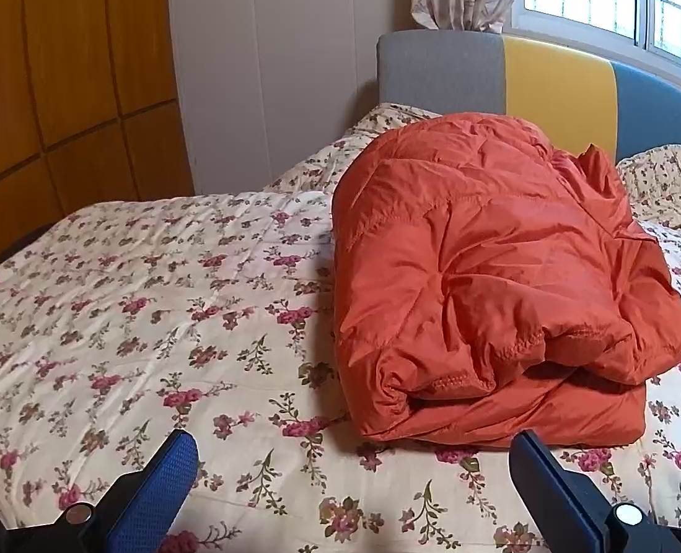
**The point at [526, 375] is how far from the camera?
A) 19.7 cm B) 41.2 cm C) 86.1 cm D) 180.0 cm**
A)

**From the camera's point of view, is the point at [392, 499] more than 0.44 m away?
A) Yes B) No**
B)

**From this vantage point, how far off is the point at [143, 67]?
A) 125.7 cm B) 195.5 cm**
A)

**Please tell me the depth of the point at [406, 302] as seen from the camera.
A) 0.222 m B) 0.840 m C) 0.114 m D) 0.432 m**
A)

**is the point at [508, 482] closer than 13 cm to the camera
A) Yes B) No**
B)

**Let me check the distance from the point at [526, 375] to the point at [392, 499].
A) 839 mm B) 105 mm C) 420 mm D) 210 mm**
B)

